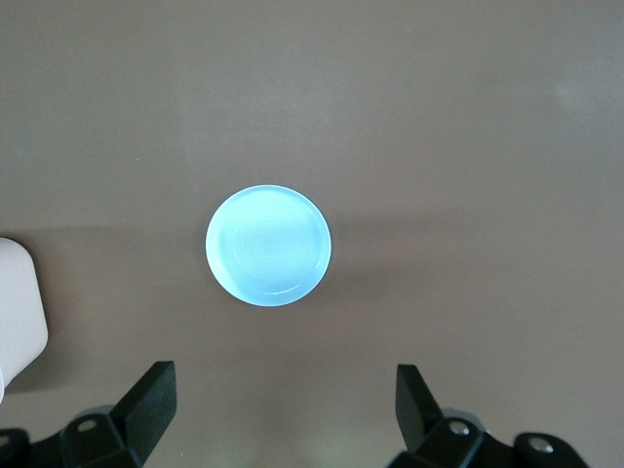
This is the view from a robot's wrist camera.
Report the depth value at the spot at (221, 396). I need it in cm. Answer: The camera is separated from the spot at (221, 396) by 62.5 cm.
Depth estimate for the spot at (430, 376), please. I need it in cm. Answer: Along the camera's viewing axis, the spot at (430, 376) is 63.3 cm out.
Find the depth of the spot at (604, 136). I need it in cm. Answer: Looking through the camera, the spot at (604, 136) is about 56.9 cm away.
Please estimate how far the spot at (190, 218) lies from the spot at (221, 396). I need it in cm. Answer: The distance separating the spot at (190, 218) and the spot at (221, 396) is roughly 30.0 cm.
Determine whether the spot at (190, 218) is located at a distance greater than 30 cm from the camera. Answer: Yes
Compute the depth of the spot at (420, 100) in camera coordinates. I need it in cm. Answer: The depth of the spot at (420, 100) is 54.8 cm.
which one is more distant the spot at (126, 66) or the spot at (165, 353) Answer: Comparing the spot at (165, 353) and the spot at (126, 66), the more distant object is the spot at (165, 353).
